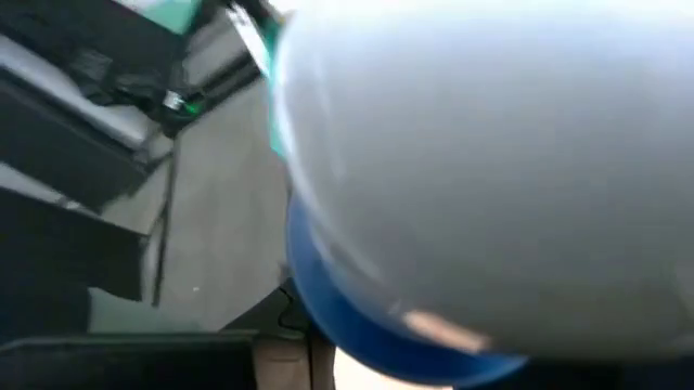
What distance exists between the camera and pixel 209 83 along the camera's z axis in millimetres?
640

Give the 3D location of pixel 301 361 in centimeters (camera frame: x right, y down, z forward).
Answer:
(-0.8, 2.6, 5.5)

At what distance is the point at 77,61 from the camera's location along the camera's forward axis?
53.3cm

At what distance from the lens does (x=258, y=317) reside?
0.208 feet

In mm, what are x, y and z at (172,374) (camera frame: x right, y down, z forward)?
(-19, 18, 35)

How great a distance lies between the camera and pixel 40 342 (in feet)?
0.113

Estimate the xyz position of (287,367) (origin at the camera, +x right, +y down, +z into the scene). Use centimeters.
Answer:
(-0.9, 2.3, 4.6)

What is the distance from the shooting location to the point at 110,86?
55.5 cm

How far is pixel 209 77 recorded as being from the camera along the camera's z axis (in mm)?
643

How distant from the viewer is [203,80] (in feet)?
2.120

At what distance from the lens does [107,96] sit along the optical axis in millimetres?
562

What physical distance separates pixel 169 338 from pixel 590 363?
4.7 cm

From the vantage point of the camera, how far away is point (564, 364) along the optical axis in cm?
4.5
